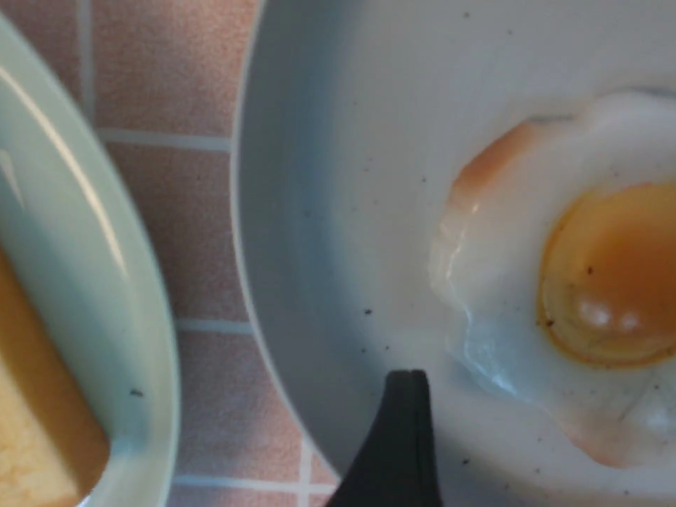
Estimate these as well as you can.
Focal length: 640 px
the surface at (266, 189) depth ... 13 cm.
the surface at (374, 351)–the surface at (227, 129) distance ... 6 cm.
Distance (the surface at (72, 458), the surface at (634, 224)) ... 12 cm.
camera-to-surface at (374, 351) distance ... 14 cm.
